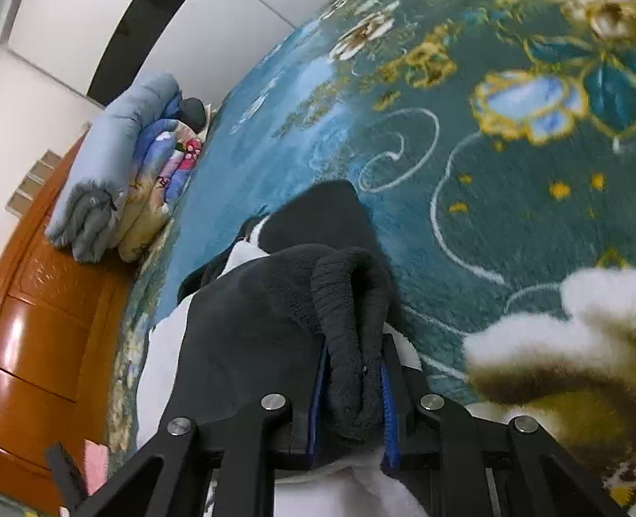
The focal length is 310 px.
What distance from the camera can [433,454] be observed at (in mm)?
60

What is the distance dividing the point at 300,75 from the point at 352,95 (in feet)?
0.951

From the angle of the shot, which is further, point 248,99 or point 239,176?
point 248,99

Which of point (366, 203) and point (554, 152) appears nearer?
point (554, 152)

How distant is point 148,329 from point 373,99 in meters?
0.647

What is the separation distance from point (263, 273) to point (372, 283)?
53mm

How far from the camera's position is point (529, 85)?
0.138m

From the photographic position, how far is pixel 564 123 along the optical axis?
0.112 metres

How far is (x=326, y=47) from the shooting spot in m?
0.510

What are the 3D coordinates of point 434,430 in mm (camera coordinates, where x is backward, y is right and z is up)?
(-67, 29, -45)

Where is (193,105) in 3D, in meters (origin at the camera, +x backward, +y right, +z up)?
(-1.163, -0.562, 0.664)

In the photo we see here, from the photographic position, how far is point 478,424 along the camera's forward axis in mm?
66

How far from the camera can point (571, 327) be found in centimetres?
8.4

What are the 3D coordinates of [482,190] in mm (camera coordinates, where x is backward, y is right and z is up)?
(-142, 84, 36)

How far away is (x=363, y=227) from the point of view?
18.0cm

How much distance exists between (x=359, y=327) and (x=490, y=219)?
83 millimetres

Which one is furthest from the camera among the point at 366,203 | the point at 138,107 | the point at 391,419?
the point at 138,107

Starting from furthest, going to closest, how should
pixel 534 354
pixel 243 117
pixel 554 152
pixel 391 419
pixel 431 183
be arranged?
pixel 243 117 > pixel 431 183 > pixel 554 152 > pixel 534 354 > pixel 391 419

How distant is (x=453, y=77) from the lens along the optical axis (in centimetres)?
19.7

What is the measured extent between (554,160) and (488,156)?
4.0cm

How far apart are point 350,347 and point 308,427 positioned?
0.119ft

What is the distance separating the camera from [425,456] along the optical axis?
6.0 cm

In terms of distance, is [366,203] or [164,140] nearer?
[366,203]
